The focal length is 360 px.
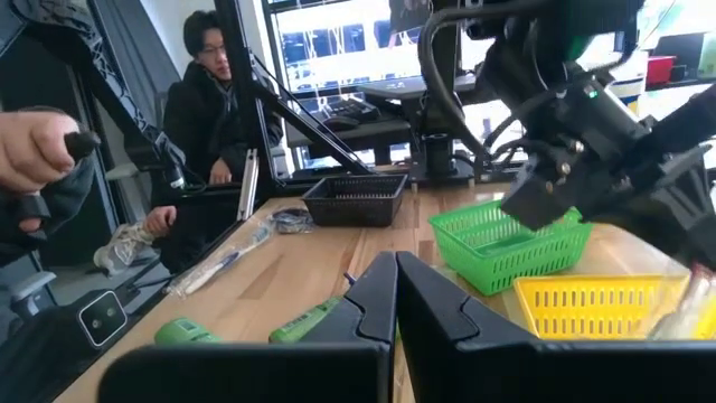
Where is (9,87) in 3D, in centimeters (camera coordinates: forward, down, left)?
(230.4, -72.9, 226.6)

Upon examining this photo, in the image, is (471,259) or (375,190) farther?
(375,190)

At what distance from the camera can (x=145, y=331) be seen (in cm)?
38.7

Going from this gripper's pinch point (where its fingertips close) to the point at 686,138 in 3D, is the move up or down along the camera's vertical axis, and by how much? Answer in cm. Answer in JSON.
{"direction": "up", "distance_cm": 5.1}

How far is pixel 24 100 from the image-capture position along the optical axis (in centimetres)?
231.9

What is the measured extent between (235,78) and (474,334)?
72.2 centimetres

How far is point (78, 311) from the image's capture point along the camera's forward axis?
1.139 ft

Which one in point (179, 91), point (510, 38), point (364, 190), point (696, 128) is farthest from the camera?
point (179, 91)

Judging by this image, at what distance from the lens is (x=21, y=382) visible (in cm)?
57.0

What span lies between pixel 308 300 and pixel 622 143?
0.32 m

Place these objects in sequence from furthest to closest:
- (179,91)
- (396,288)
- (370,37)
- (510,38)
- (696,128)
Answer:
(370,37)
(179,91)
(510,38)
(696,128)
(396,288)

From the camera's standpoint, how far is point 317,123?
2.498ft

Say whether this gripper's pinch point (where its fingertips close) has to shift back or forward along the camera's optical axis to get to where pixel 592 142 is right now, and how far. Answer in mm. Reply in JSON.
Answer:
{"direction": "forward", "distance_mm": 126}

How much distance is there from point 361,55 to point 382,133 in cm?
251.3

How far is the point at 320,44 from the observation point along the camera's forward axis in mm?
3282

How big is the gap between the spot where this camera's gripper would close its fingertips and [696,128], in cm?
17.8

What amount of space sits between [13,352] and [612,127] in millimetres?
915

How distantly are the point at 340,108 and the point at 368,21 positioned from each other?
2.34m

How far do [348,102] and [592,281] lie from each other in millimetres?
1103

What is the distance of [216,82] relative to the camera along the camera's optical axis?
1534 millimetres

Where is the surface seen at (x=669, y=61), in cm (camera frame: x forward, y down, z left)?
(188.1, -73.7, -158.4)

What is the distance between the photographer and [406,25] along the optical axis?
1.32 metres

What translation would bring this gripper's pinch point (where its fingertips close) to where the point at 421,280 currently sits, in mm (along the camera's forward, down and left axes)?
(-26, -1, -2)

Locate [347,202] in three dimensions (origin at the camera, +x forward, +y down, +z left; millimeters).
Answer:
(565, -1, 28)

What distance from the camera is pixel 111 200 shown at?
2.33 metres

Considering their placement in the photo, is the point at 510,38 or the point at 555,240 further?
the point at 555,240

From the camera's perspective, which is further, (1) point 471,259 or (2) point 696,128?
(1) point 471,259
